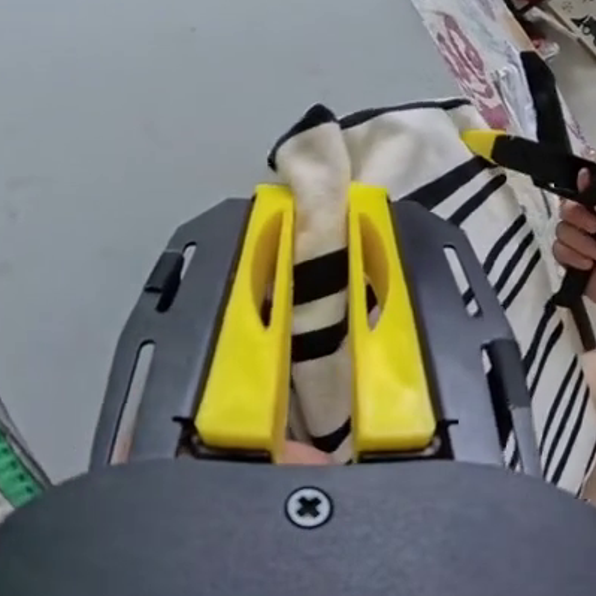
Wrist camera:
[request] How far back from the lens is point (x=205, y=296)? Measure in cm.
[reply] 9 centimeters
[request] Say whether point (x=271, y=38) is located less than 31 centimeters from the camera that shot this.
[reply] yes
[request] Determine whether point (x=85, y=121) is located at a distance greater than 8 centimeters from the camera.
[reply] yes
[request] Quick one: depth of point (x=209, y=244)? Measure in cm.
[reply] 10 centimeters
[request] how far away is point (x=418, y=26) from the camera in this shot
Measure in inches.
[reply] 16 inches
